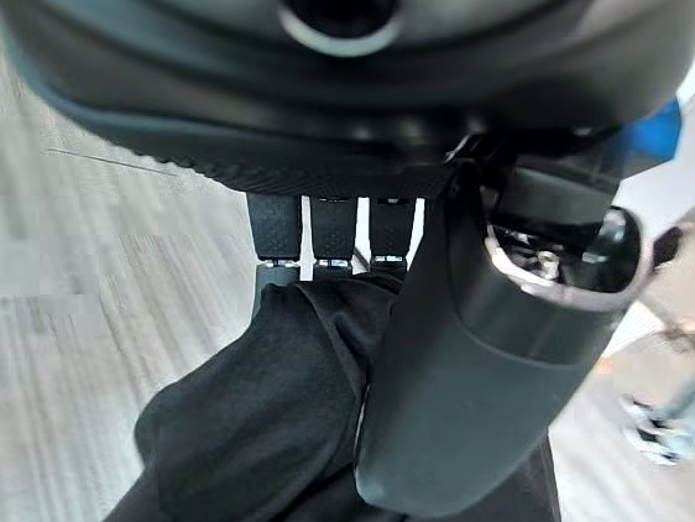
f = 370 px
Question: Is it the case that the point at <538, 385> lies farther from the camera than the point at <405, 499>?
a) No
b) Yes
Answer: a)

Question: What's the z-distance of the point at <590, 238> from the camera?
a) 59mm
b) 33mm
Answer: a)

Question: Ranking the point at <344, 248> and the point at <332, 84> by distance from the camera, which comes out farther?
a) the point at <344, 248>
b) the point at <332, 84>
Answer: a)

Question: From this vantage point, how far off is the point at <544, 417>?
a) 132mm
b) 94mm
c) 187mm
d) 66mm
Answer: d)

Question: depth from camera for the point at <322, 453>
a) 149mm
b) 87mm
Answer: b)

Question: What's the length of the vector from the point at <332, 84> to the point at <344, 248>?
a) 47mm
b) 87mm
c) 14mm
d) 25mm
Answer: b)

Question: Now find how far the point at <405, 499> is from the point at <590, 238>.
a) 67mm
b) 119mm
Answer: a)

Question: Straight-line distance, the point at <322, 453> to the point at <538, 385>?
a) 27mm
b) 14mm
c) 52mm
d) 99mm
Answer: c)

